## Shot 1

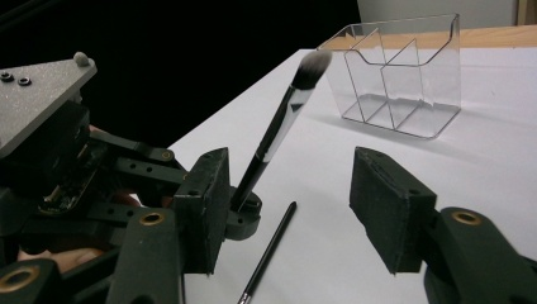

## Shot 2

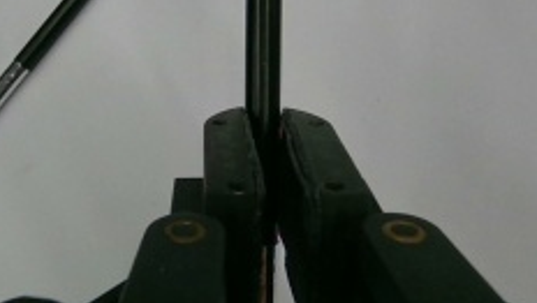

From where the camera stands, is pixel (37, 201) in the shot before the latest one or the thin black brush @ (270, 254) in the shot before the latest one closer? pixel (37, 201) in the shot before the latest one
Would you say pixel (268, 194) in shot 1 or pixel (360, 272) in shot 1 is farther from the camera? pixel (268, 194) in shot 1
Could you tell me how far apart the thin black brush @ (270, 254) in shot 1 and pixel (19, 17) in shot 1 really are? about 91.4cm
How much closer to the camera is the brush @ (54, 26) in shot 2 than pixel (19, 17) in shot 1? 52.4cm
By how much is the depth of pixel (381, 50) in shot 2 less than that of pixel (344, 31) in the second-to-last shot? 13.2cm
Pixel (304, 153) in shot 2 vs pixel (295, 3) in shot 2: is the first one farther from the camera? no
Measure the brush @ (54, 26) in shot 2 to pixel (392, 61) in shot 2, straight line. about 13.5cm
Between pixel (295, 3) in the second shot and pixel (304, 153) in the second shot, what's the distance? about 13.2cm
